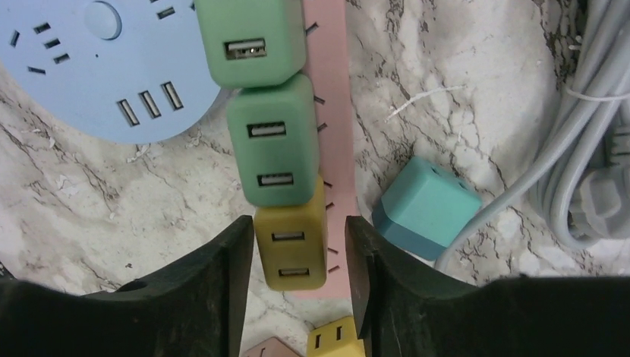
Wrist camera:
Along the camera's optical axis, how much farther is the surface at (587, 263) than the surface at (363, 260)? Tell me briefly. By about 113 mm.
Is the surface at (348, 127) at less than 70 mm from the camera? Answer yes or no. no
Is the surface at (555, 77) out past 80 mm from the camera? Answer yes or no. yes
